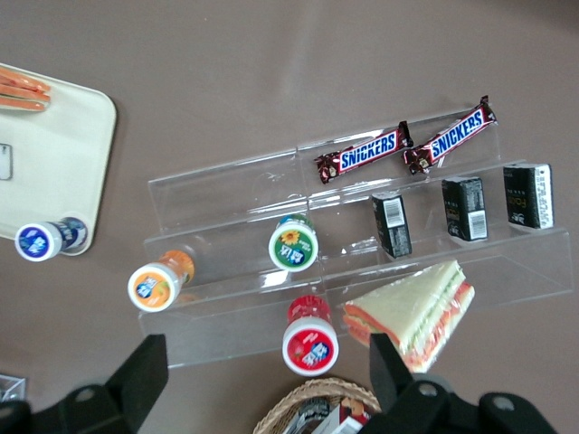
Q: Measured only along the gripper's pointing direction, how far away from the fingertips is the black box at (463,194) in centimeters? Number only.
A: 25.8
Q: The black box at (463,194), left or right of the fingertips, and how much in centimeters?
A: 20.6 right
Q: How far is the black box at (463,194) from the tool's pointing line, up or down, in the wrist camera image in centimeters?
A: 4.7 up
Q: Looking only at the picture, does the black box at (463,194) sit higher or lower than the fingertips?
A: higher
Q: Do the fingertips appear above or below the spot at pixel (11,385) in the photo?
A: above
